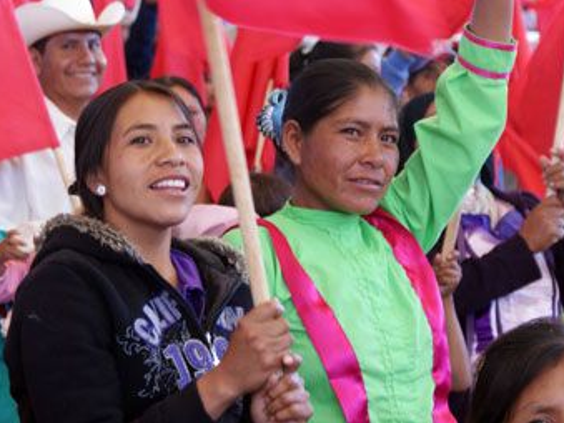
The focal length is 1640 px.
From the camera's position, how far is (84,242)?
10.4 feet

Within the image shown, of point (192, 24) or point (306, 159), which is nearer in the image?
point (306, 159)

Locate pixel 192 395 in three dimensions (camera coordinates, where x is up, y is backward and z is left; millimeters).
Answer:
(-325, -2898, 159)

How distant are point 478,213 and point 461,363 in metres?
0.83

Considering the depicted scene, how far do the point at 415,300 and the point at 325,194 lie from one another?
0.31 m

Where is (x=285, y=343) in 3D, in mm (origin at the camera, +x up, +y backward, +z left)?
(-226, -2799, -6)

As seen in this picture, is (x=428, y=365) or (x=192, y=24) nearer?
(x=428, y=365)

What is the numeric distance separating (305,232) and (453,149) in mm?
379

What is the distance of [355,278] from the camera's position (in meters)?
3.53

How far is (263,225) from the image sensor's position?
3639mm

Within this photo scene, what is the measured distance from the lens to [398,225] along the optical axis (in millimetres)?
3761

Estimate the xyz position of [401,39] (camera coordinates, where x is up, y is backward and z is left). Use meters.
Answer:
(0.31, -2.93, -0.21)

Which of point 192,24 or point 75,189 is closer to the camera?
point 75,189

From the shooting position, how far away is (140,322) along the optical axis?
10.2ft

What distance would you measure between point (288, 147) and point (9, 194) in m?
2.25

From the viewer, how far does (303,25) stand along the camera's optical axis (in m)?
2.86

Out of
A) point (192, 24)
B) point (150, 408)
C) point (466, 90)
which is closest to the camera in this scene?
point (150, 408)

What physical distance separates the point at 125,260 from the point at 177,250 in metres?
0.26

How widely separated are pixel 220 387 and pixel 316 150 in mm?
980

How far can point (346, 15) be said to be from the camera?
2912 mm

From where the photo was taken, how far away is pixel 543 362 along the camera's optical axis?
2.95 m

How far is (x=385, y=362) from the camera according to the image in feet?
11.3

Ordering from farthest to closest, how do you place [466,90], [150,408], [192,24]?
[192,24]
[466,90]
[150,408]
